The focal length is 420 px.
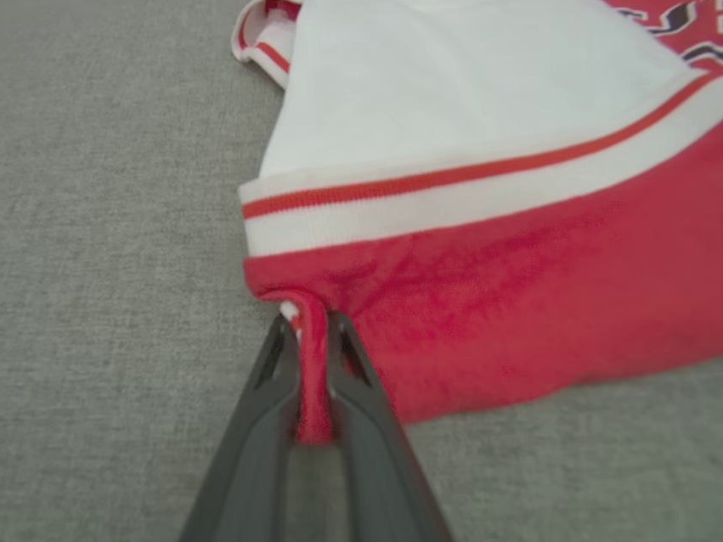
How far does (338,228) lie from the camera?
94mm

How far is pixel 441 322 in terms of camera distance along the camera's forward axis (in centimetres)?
9.6

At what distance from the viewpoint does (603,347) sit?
0.312 feet

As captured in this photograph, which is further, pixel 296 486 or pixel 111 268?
pixel 111 268

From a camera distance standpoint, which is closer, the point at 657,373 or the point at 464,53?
the point at 657,373

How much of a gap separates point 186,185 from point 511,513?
11.5 cm

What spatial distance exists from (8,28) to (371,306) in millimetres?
223

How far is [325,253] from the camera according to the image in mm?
93

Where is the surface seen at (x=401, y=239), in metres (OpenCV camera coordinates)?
(0.009, -0.007, 0.096)

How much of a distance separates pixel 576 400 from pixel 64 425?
11.2 centimetres

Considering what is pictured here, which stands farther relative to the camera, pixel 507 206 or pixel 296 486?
pixel 507 206

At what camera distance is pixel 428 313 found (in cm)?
9.7

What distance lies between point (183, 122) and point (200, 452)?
105mm

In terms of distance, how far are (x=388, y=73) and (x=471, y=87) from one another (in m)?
0.024

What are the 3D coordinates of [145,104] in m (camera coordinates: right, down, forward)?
(-0.075, -0.058, 0.140)

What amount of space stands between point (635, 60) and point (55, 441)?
187 millimetres

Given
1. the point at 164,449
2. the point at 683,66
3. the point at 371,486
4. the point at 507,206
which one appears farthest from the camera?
the point at 683,66

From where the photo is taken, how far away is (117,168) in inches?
4.83

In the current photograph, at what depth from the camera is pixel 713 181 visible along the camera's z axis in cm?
11.3

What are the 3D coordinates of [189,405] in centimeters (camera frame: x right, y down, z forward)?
(-3.8, 3.0, 8.6)

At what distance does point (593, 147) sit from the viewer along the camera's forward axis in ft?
0.371

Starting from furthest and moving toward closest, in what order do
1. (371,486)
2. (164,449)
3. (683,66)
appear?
(683,66)
(164,449)
(371,486)

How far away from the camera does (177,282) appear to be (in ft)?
0.334
